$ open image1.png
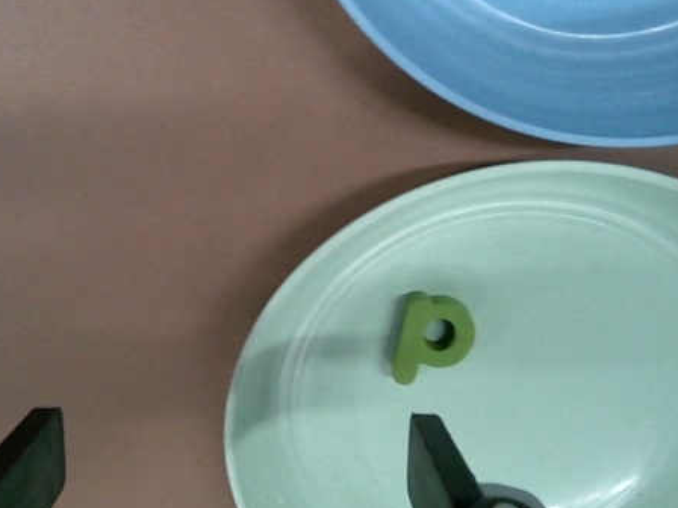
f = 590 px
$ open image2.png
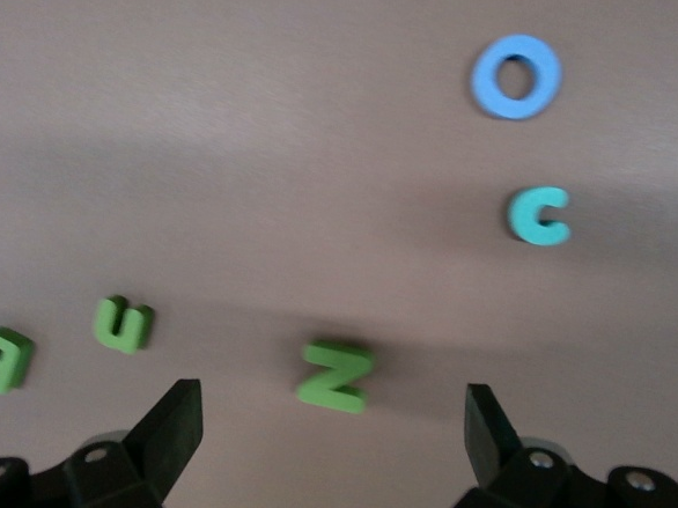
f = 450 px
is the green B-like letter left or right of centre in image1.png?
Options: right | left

right

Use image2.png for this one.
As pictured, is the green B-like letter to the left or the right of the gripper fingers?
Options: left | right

left

